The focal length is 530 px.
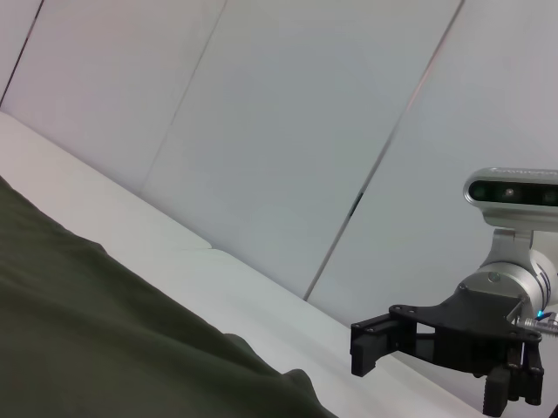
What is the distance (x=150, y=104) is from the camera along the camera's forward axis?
1.018 m

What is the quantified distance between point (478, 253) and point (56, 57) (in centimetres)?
89.0

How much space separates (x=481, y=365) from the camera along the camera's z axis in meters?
0.378

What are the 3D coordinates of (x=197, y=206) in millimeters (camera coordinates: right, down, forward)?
(-140, -11, 977)

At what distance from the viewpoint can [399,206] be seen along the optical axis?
84.7cm

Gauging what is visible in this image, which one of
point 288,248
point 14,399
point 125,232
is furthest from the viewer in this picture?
point 288,248

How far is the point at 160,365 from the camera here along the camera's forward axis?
454mm

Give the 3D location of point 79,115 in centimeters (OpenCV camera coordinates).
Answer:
(-38.9, -19.6, 107.7)

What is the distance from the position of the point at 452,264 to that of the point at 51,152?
0.743 meters

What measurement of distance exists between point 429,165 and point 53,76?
77.0cm

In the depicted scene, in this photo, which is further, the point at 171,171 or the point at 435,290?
the point at 171,171

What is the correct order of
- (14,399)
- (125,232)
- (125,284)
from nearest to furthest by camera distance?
(14,399), (125,284), (125,232)

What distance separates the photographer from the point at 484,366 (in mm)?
378

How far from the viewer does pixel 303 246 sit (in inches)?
35.40

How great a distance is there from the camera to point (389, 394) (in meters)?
0.666

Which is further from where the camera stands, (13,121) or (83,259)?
(13,121)

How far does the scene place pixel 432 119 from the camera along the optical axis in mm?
837

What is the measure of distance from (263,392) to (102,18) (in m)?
0.857

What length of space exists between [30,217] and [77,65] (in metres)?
0.537

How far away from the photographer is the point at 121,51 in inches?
40.98

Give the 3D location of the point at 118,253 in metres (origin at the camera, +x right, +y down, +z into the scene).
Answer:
(-0.198, 0.053, 0.680)

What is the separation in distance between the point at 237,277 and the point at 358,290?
7.84 inches

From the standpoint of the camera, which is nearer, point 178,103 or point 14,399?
point 14,399
